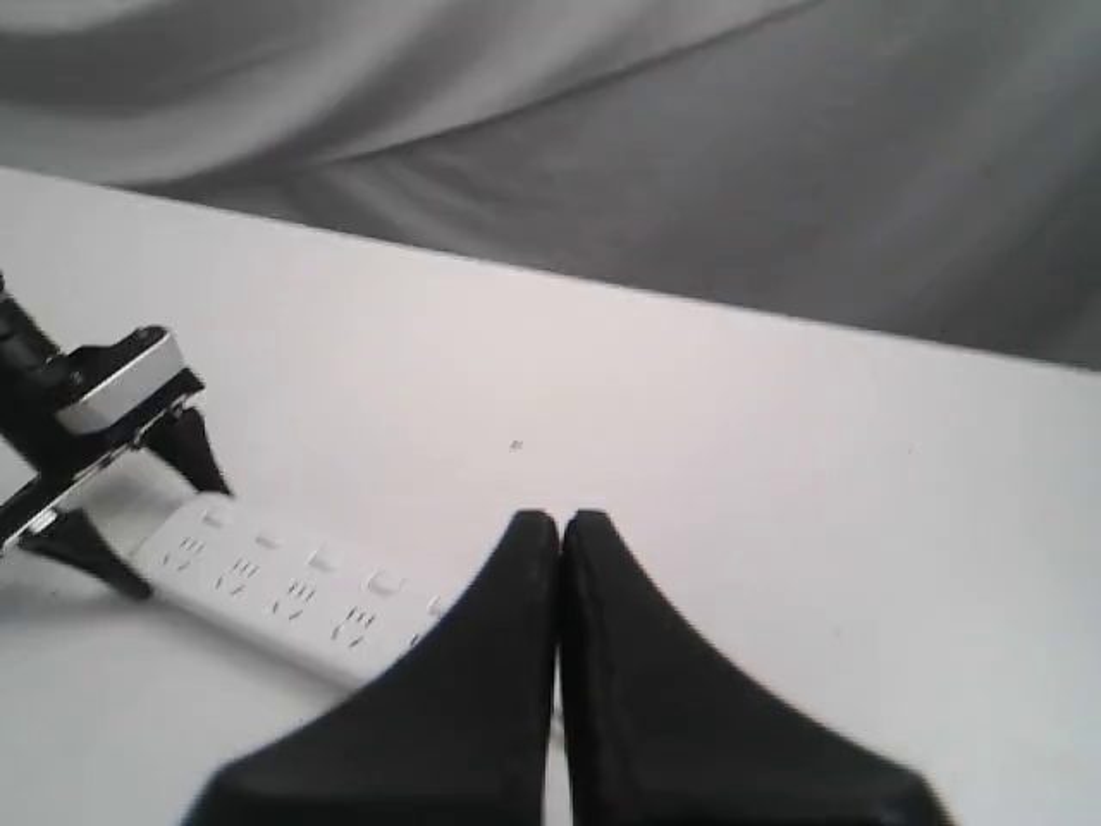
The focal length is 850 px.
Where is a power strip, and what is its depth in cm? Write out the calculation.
Position in the image: (303, 594)
Opposite edges: (259, 643), (310, 534)
Apparent size = √((310 - 259)² + (643 - 534)²) = 120 px
True size ≈ 7.1 cm
Distance = focal length × true size / apparent size = 850 × 7.1 / 120 = 50.3 cm
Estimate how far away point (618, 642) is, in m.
0.083
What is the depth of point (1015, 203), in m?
1.117
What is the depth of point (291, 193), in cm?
153.8
